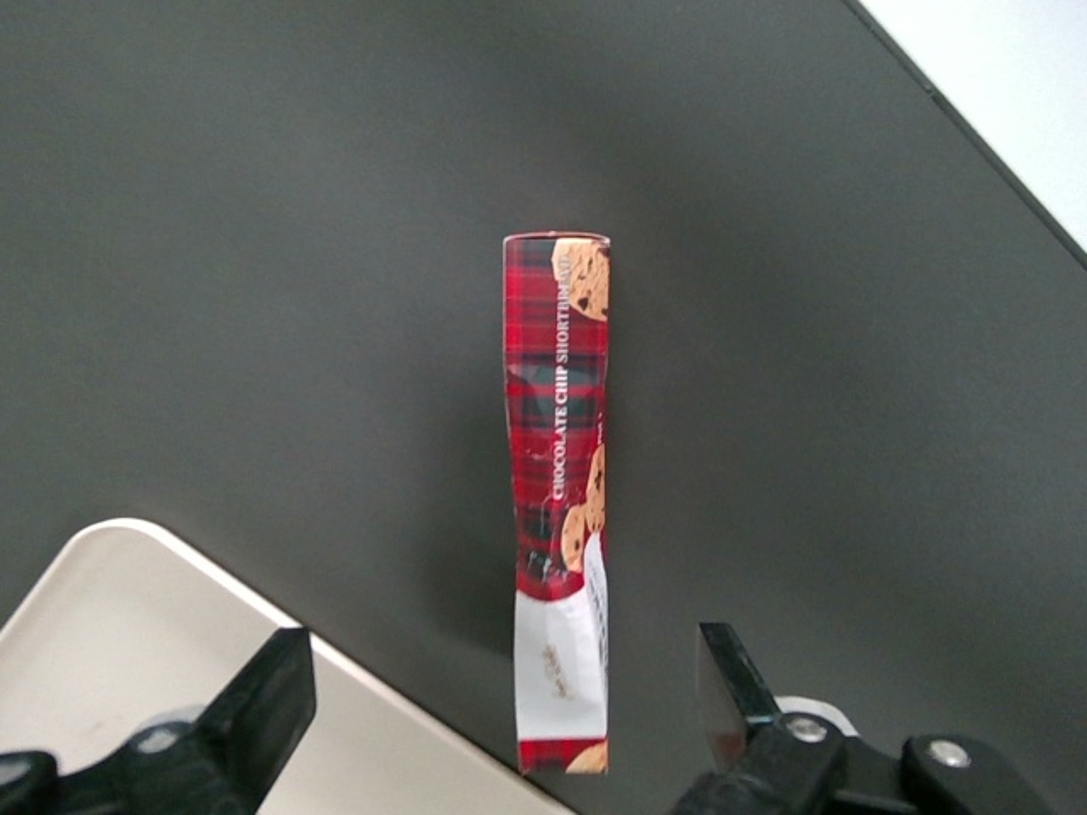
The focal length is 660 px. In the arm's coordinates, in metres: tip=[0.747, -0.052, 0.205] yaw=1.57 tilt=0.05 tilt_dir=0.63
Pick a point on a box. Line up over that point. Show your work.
Box: at (557, 494)
Spot straight below the gripper: (509, 489)
Error right in the picture ≈ 0.020 m
Error up in the picture ≈ 0.000 m
Picture right, in the arm's axes = (cos(yaw), sin(yaw)) = (cos(1.57), sin(1.57)) = (0.001, 1.000)
Picture up, in the arm's axes = (-sin(yaw), cos(yaw)) = (-1.000, 0.001)
Move = error right * picture right + error up * picture up = 0.020 * (0.001, 1.000) + 0.000 * (-1.000, 0.001) = (0.000, 0.020) m
Goal = tip + move = (0.747, -0.052) + (0.000, 0.020) = (0.747, -0.032) m
Distance to move = sqrt(0.000^2 + 0.020^2) = 0.02000 m
Lined up already (within 0.02 m)? 0.02000 >= 0.02, so no
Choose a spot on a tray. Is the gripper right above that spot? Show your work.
Tray: at (136, 646)
Spot straight below the gripper: (509, 489)
Error right in the picture ≈ -0.213 m
Error up in the picture ≈ -0.114 m
Picture right, in the arm's axes = (cos(yaw), sin(yaw)) = (cos(1.57), sin(1.57)) = (0.001, 1.000)
Picture up, in the arm's axes = (-sin(yaw), cos(yaw)) = (-1.000, 0.001)
Move = error right * picture right + error up * picture up = -0.213 * (0.001, 1.000) + (-0.114) * (-1.000, 0.001) = (0.114, -0.213) m
Goal = tip + move = (0.747, -0.052) + (0.114, -0.213) = (0.861, -0.265) m
Distance to move = sqrt(0.114^2 + (-0.213)^2) = 0.242 m
Lined up (within 0.02 m)? 0.242 >= 0.02, so no
